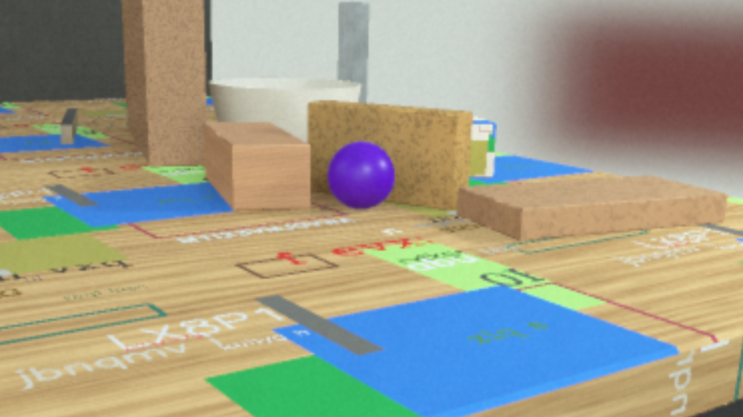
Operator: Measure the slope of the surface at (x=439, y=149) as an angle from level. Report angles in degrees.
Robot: Roughly 90°.
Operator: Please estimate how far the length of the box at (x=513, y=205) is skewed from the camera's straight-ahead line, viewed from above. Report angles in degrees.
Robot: Roughly 65°.
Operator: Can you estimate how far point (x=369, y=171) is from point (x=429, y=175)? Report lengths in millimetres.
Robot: Roughly 43 millimeters.
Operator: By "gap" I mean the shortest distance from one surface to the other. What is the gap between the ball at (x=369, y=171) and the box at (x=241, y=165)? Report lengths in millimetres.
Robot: Roughly 10 millimeters.
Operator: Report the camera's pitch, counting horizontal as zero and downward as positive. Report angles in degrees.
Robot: Roughly 12°.
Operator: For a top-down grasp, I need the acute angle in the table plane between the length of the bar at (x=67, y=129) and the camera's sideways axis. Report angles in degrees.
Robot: Roughly 75°.
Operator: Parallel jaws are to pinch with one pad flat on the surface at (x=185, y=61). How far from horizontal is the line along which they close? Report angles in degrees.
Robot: Roughly 0°.
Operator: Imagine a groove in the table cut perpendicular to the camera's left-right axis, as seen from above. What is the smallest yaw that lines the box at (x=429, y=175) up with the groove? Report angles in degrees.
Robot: Roughly 60°.
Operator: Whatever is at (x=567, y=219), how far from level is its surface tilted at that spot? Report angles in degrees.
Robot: Roughly 90°.
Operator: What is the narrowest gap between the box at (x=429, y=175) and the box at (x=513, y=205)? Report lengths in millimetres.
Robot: Roughly 13 millimeters.
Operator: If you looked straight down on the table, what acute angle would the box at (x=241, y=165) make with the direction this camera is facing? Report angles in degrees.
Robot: Roughly 18°.
